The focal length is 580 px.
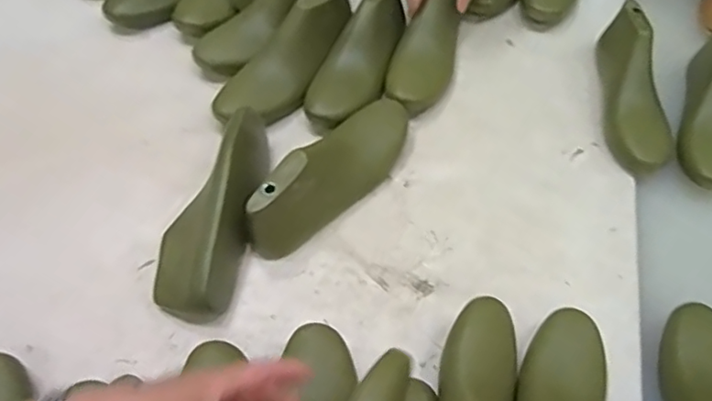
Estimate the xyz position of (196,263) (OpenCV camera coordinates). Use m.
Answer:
(-0.161, 0.065, 0.606)

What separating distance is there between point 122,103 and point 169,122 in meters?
0.070

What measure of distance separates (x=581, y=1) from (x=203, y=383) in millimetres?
817

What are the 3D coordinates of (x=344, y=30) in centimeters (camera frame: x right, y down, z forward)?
(-1.4, -22.2, 79.2)

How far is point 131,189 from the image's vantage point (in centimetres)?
72.1

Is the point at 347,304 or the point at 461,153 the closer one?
the point at 347,304

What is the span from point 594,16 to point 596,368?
0.572 m

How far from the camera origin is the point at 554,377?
530 millimetres

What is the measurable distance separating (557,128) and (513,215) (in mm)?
158

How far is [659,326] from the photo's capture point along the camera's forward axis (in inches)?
23.15

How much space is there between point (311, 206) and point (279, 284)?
93 millimetres

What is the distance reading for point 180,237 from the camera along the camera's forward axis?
63.8cm

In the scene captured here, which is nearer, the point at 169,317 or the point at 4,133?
the point at 169,317

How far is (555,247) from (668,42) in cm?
40.4

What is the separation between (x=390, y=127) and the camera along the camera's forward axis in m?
0.716

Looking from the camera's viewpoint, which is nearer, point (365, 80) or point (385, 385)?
point (385, 385)

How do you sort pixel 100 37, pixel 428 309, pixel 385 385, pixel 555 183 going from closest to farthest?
pixel 385 385
pixel 428 309
pixel 555 183
pixel 100 37

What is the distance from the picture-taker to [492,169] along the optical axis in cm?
72.4

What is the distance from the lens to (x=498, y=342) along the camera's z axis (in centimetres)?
53.0

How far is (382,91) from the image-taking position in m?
0.781

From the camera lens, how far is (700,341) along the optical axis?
531 millimetres

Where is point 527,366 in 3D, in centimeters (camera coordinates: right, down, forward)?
(16.7, 16.1, 54.7)

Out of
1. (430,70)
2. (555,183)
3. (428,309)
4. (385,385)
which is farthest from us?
(430,70)
